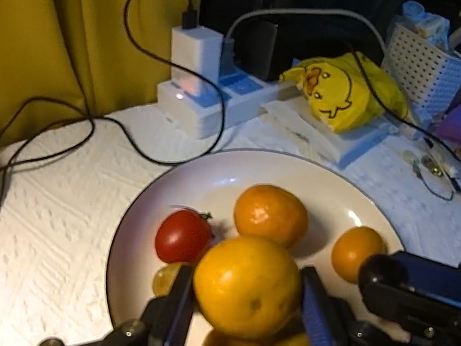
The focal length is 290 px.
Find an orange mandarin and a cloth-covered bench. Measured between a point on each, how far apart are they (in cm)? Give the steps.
Orange mandarin: pixel (269, 215), depth ≈ 15.2 cm
Cloth-covered bench: pixel (36, 228), depth ≈ 16.3 cm
Gap across the image ≈ 16.0 cm
Depth gap = 16.3 - 15.2 = 1.1 cm
Straight-line distance = sqrt(gap across the image^2 + depth gap^2) = sqrt(16.0^2 + 1.1^2) = 16.0 cm
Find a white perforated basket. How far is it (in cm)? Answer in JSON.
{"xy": [425, 72], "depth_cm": 28.4}
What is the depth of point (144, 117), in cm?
25.7
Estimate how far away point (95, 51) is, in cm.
19.8
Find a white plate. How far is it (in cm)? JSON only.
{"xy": [153, 204], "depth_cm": 16.4}
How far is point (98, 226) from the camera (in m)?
0.18
